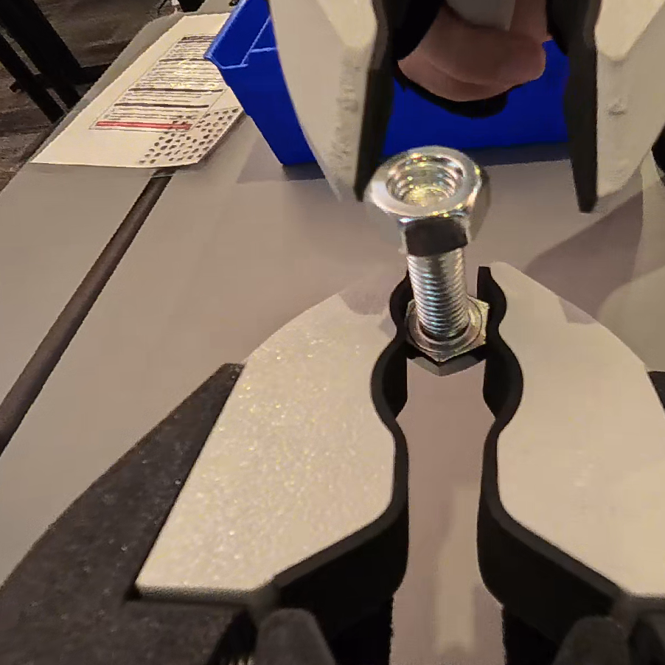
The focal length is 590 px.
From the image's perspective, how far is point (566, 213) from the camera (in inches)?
14.42

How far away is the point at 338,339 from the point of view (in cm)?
10.3

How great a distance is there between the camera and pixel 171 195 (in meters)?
0.525

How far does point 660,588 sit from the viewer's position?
0.059 m

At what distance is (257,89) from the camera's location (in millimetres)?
435

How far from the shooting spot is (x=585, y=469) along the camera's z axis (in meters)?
0.074

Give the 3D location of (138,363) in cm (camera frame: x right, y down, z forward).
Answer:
(-11.6, 1.8, 41.3)

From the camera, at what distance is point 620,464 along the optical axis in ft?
0.241

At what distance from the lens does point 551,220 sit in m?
0.367

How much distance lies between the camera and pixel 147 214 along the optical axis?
52.0cm
